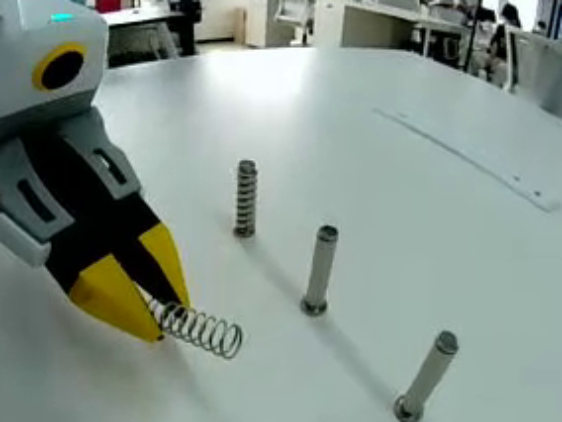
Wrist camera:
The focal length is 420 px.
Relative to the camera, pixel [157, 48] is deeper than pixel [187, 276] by 2333 millimetres.
